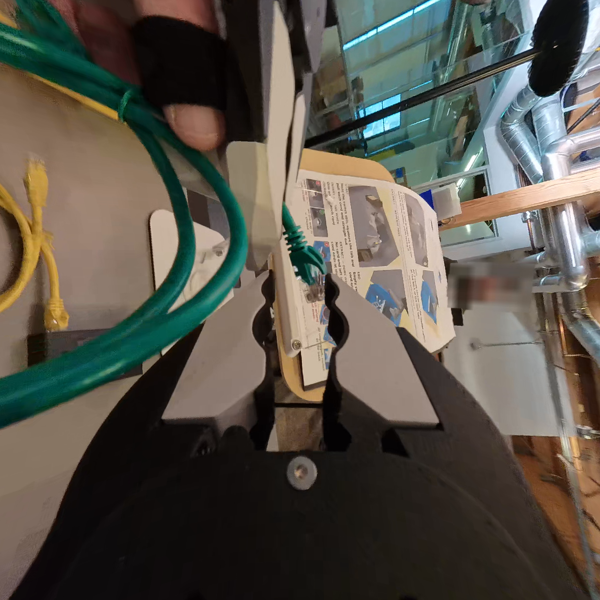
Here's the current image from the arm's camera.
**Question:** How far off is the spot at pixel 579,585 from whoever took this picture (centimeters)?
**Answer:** 413.6 centimeters.

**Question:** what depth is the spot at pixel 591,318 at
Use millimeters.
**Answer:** 2539 millimeters.

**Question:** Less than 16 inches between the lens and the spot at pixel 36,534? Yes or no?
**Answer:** Yes.

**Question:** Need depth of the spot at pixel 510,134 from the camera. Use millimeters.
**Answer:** 2831 millimeters.

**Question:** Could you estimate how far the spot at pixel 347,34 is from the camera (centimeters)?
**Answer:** 426.7 centimeters.

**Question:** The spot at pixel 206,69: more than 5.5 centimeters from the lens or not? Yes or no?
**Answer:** Yes.

